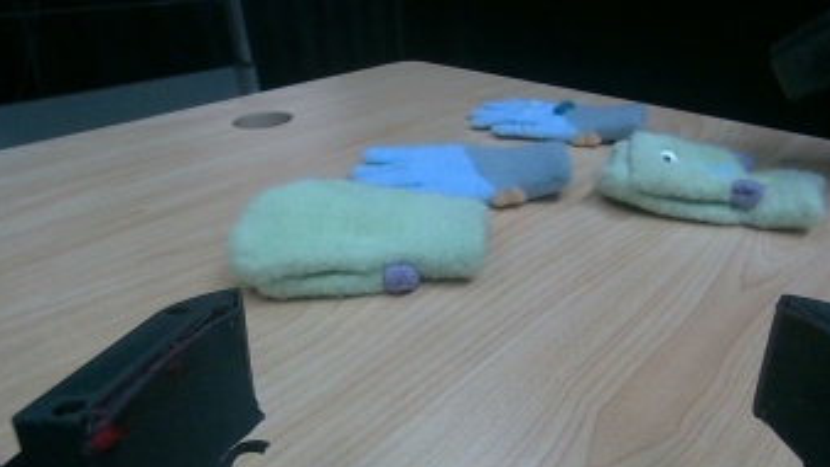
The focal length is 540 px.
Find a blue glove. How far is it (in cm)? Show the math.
Pixel: (502, 178)
Endpoints: (352, 177), (568, 173)
Size in the image = √((568 - 352)² + (177 - 173)²) = 216 px
Actual size ≈ 12.9 cm
Distance = focal length · actual size / size in the image = 540 · 12.9 / 216 = 32.2 cm
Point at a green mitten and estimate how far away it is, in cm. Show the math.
Pixel: (332, 239)
Endpoints: (232, 239), (484, 239)
Size in the image = 484 - 232 = 252 px
Actual size ≈ 10.7 cm
Distance = focal length · actual size / size in the image = 540 · 10.7 / 252 = 22.9 cm
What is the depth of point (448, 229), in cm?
23.9
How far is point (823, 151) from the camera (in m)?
0.377
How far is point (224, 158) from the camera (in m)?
0.374
